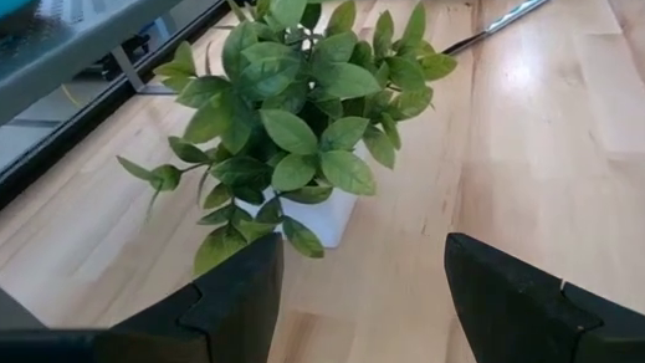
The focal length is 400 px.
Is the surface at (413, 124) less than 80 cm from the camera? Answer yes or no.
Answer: Yes
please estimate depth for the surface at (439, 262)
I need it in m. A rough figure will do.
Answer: 0.23 m
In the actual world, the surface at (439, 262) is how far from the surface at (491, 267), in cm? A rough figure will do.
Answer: 16 cm
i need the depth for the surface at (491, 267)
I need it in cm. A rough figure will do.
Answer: 8 cm
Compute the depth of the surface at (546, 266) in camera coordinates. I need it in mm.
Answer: 219 mm
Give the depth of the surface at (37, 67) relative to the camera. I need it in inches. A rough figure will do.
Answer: 6 in
